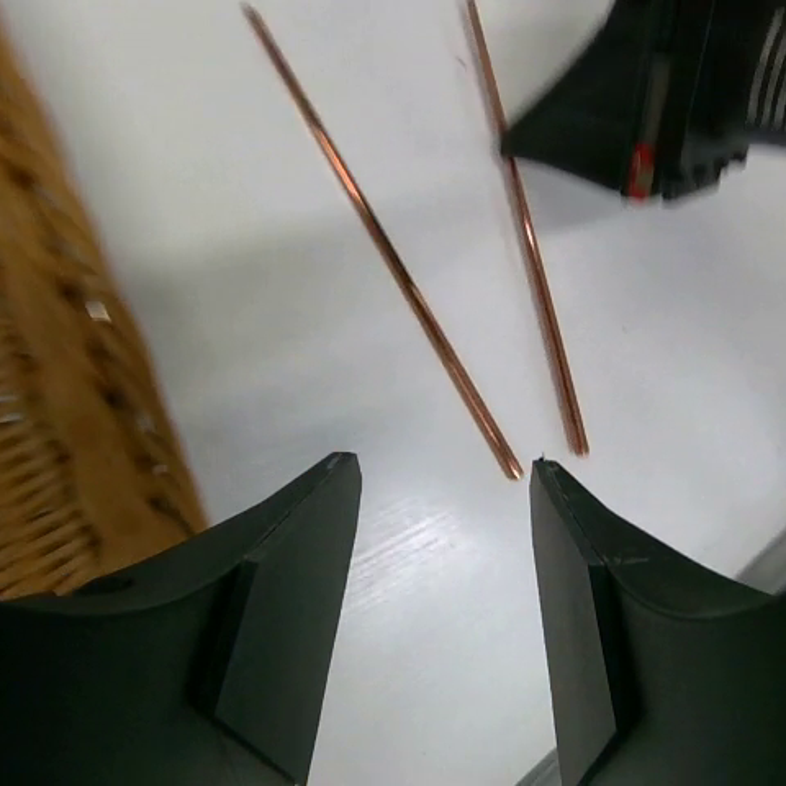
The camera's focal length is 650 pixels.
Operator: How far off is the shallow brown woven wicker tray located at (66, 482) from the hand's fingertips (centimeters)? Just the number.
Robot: 13
